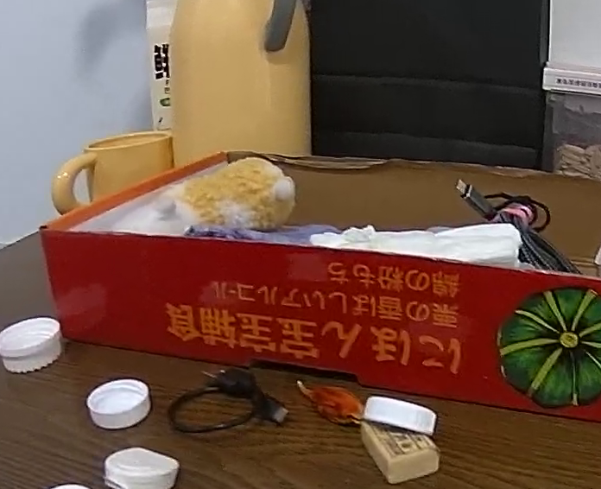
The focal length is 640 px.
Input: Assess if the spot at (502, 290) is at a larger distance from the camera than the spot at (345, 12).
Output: no
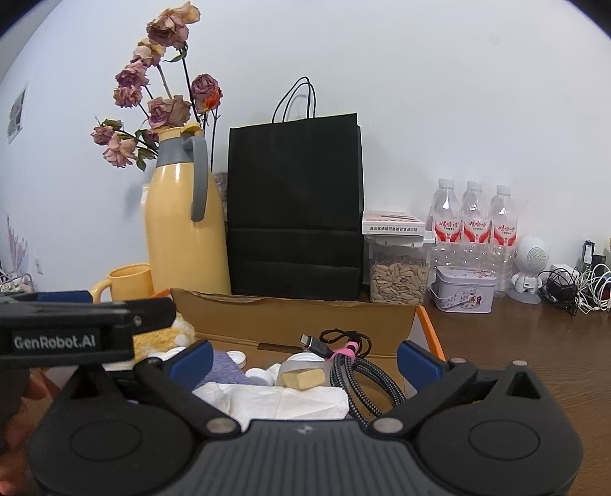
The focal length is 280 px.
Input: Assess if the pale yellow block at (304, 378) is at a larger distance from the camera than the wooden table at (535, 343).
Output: no
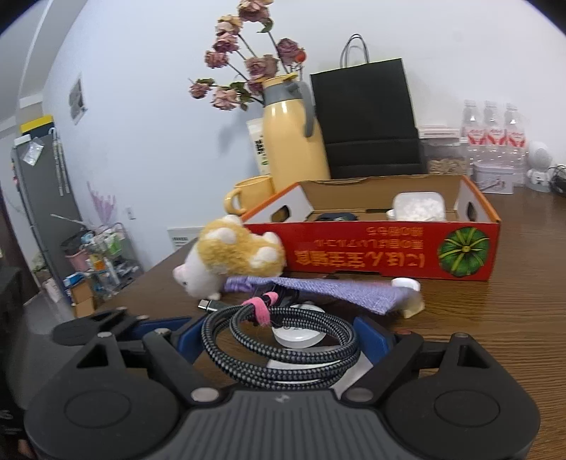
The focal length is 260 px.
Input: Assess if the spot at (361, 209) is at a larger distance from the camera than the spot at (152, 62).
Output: no
